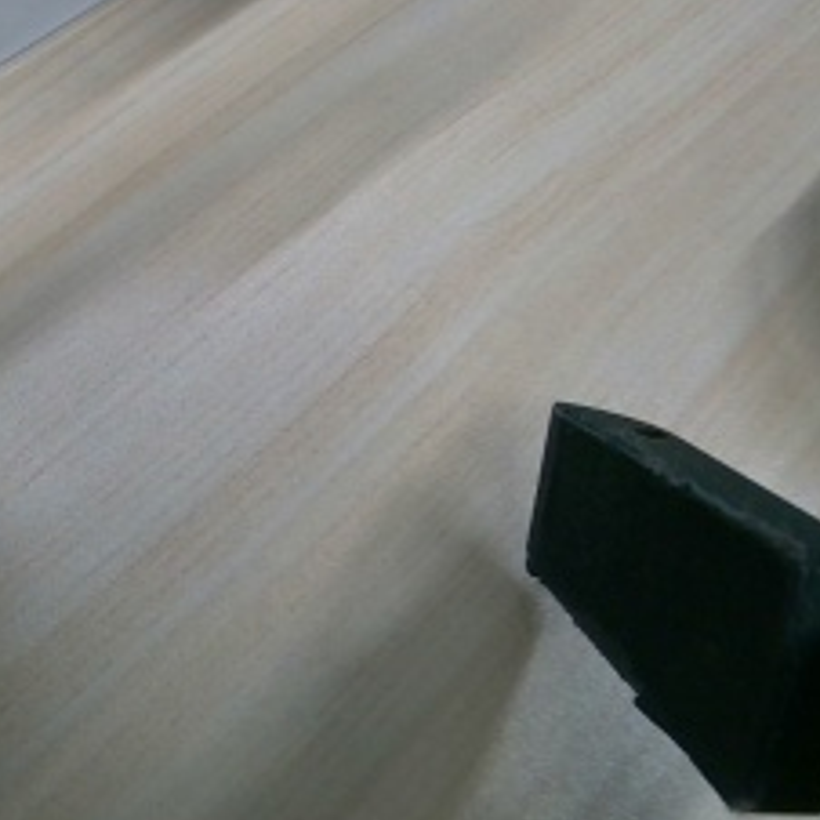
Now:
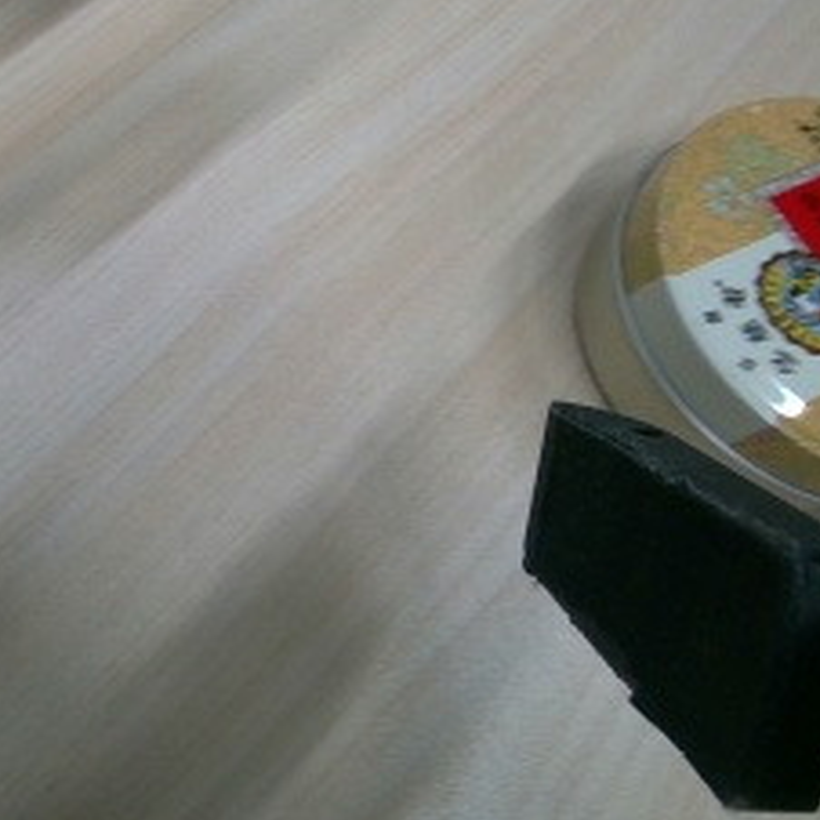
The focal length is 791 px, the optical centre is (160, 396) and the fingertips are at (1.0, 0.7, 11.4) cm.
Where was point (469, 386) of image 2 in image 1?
[721, 400]
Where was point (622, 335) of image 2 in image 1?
out of view
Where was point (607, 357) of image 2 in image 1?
out of view
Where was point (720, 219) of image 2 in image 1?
out of view
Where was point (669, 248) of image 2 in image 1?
out of view
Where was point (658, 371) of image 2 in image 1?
out of view
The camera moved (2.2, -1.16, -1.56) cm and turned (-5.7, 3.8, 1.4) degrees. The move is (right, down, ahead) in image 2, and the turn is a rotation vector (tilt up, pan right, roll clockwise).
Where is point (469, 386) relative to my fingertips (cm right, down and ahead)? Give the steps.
In image 1: (721, 400)
Lens distortion: small
Without the rotation = (721, 400) rotated by (5.7, -3.8, -1.4) degrees = (647, 310)
Shift in x = 647 - 469 = 178 px
Pixels from centre = 647 - 160 = 487 px
Depth = (focal length * move right - pixels from centre * move ahead) / shift = (791 * 2.2 - 487 * (-1.56)) / 178 = (1740.2 - (-759.72)) / 178 = 2499.92 / 178 = 14.0 cm
Right of the camera = (x - centre x) * depth / focal length = (469 - 160) * 14.0 / 791 = 5.5 cm
Down from the camera = (y - centre y) * depth / focal length = (386 - 396) * 14.0 / 791 = -0.2 cm
From the fingertips = (right, down, depth) - fingertips = (5.5, -0.2, 14.0) - (1.0, 0.7, 11.4) = (4.5, -0.9, 2.6) cm
Between the fingers? no
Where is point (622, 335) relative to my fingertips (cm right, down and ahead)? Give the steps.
In image 1: out of view, so can't triangulate
Depth: about 12.8 cm
Right of the camera = (x - centre x) * depth / focal length = (622 - 160) * 12.8 / 791 = 7.5 cm
Down from the camera = (y - centre y) * depth / focal length = (335 - 396) * 12.8 / 791 = -1.0 cm
From the fingertips = (right, down, depth) - fingertips = (7.5, -1.0, 12.8) - (1.0, 0.7, 11.4) = (6.5, -1.7, 1.4) cm
Between the fingers? no
